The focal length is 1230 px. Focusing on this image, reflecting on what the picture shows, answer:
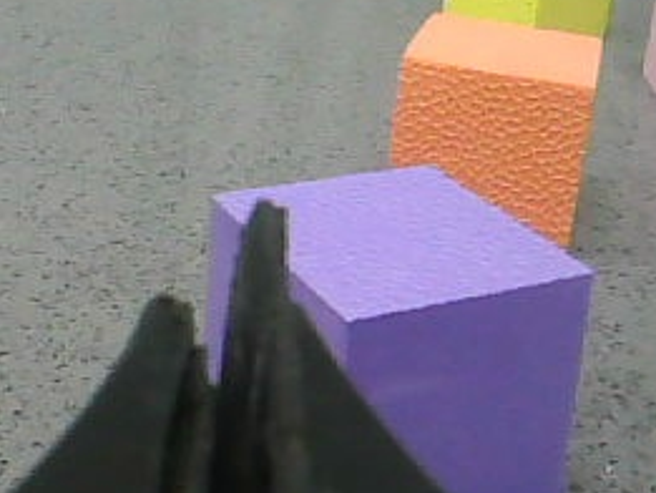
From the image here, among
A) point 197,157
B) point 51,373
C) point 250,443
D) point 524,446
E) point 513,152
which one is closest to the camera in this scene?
point 250,443

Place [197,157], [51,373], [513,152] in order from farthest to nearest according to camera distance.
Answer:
[197,157] → [513,152] → [51,373]

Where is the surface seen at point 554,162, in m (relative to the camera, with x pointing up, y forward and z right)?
(0.026, 0.386, 0.070)

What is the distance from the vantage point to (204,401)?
116 millimetres

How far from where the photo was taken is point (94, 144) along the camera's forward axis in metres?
0.46

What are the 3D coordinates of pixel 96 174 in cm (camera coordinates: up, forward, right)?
(2.5, 43.0, -8.1)

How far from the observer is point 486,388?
0.26 metres

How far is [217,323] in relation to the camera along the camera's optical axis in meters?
0.32

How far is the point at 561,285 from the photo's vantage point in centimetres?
25.6

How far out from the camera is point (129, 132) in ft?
1.54

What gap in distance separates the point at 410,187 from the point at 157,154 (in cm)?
18.2

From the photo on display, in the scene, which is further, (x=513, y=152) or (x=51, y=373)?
(x=513, y=152)

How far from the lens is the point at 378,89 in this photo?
0.55 meters

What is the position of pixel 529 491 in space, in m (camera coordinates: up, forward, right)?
(-0.052, 0.275, 0.042)

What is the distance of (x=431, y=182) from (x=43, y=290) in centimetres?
12.3

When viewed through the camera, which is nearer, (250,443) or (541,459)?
(250,443)

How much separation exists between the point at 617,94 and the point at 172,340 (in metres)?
0.48

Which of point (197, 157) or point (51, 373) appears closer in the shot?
point (51, 373)

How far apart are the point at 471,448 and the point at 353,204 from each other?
0.06 meters

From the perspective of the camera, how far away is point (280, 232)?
129mm

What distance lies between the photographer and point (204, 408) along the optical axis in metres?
0.12

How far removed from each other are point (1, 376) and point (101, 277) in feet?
0.19

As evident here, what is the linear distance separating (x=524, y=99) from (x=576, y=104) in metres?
0.02
